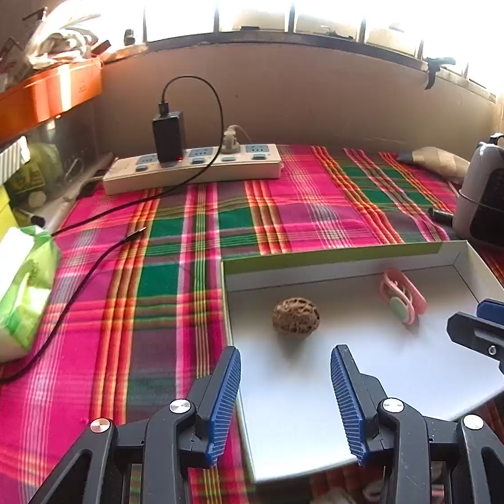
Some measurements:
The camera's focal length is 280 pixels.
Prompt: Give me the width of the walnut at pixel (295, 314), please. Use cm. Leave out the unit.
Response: 3.1

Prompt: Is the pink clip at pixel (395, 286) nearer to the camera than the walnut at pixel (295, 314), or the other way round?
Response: walnut

